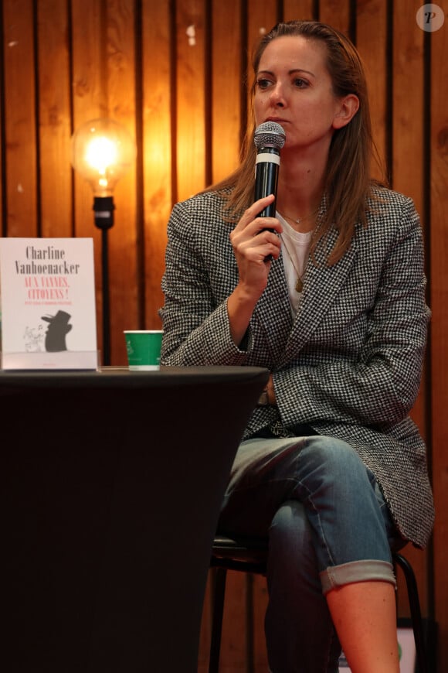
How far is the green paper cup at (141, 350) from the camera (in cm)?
463.1
